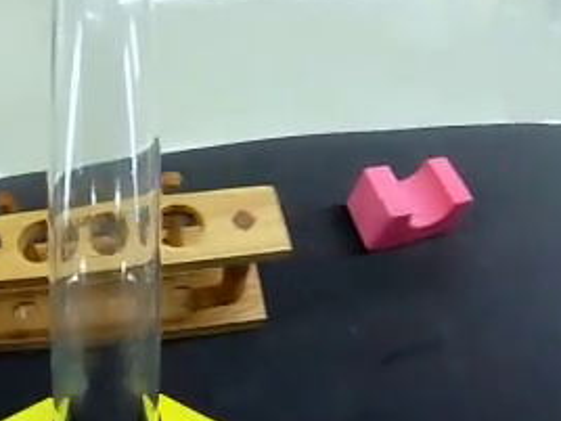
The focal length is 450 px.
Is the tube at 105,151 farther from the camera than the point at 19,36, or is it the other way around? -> The more distant is the point at 19,36.
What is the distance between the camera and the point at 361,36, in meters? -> It's about 2.150 meters away.
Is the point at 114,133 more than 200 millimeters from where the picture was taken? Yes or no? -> No.
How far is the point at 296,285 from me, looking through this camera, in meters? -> 0.273 meters from the camera.
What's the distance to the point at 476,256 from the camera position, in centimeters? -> It's about 31.9 centimeters away.
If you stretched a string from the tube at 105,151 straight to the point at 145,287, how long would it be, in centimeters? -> approx 3.2 centimeters
